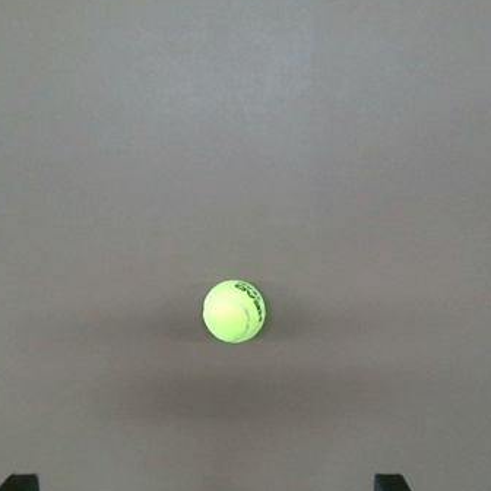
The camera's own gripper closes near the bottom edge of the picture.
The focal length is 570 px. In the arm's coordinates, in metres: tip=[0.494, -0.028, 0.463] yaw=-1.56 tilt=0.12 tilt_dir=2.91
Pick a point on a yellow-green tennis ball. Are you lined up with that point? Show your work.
Yellow-green tennis ball: pixel (234, 309)
Spot straight below the gripper: (247, 238)
Gap right in the image ≈ -0.013 m
Gap up in the image ≈ -0.064 m
Image right, in the arm's axes = (cos(yaw), sin(yaw)) = (cos(-1.56), sin(-1.56)) = (0.011, -1.000)
Image up, in the arm's axes = (-sin(yaw), cos(yaw)) = (1.000, 0.011)
Move = gap right × image right + gap up × image up = -0.013 × (0.011, -1.000) + (-0.064) × (1.000, 0.011) = (-0.064, 0.012) m
New position = tip + move = (0.494, -0.028) + (-0.064, 0.012) = (0.430, -0.016) m
Distance to move = √((-0.064)² + 0.012²) = 0.065 m
Lined up (within 0.02 m)? 0.065 ≥ 0.02, so no
